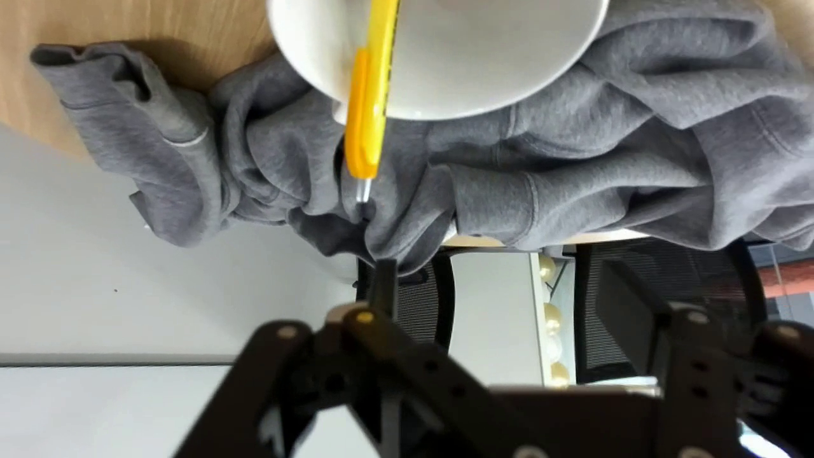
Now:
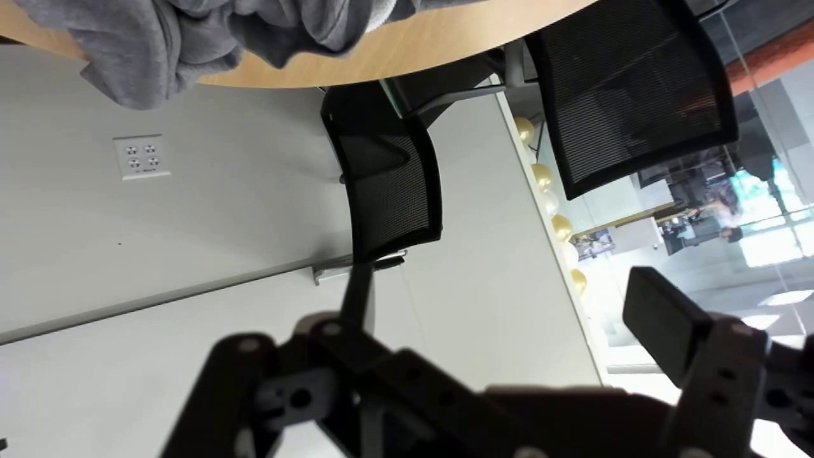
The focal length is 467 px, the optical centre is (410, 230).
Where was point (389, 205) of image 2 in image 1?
hidden
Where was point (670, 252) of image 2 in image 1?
hidden
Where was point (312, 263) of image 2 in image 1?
hidden
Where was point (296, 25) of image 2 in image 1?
[358, 225]
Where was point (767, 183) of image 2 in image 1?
hidden
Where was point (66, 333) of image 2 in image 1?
[25, 372]
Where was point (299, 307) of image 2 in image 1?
hidden
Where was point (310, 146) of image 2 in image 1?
hidden
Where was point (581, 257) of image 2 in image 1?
hidden
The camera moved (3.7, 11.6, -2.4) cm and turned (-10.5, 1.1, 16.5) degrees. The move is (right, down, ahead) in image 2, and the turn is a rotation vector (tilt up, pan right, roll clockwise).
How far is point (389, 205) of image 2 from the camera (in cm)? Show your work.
Same point in image 1: hidden, so can't triangulate
Estimated depth ≈ 133.8 cm
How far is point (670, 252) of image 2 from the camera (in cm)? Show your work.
Same point in image 1: hidden, so can't triangulate
Estimated depth ≈ 361.2 cm
